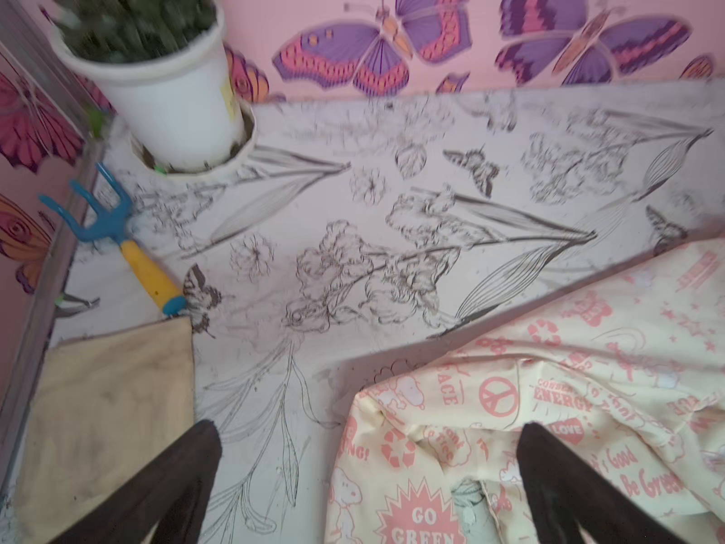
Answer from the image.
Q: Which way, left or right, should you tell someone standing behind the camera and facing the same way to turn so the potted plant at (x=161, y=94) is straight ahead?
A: left
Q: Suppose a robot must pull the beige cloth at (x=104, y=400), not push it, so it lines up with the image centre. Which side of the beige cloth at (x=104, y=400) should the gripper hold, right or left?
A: right
